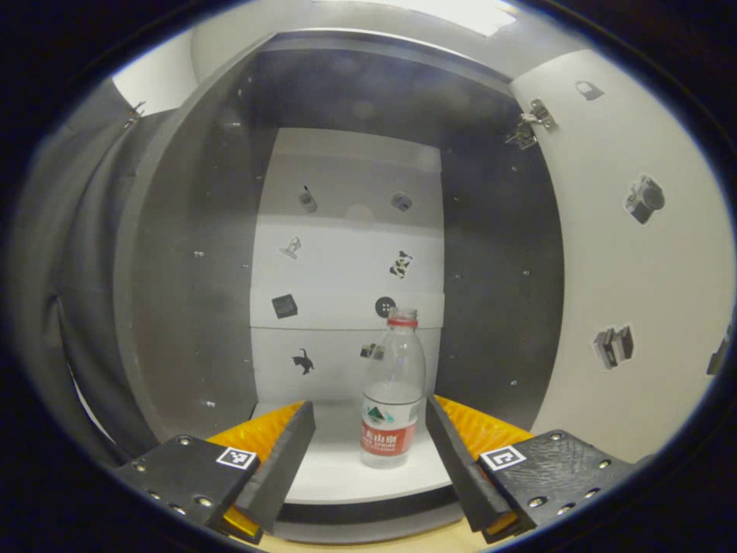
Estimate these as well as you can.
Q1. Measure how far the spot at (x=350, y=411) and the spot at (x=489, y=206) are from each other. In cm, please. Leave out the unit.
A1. 46.8

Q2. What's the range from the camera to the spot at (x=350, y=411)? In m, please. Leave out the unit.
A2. 0.389

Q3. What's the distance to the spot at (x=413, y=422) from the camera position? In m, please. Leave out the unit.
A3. 0.219

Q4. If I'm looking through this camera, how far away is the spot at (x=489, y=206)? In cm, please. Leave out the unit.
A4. 34.1

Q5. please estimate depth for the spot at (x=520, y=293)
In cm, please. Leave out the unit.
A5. 27.3

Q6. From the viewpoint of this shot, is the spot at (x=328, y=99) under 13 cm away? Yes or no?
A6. no

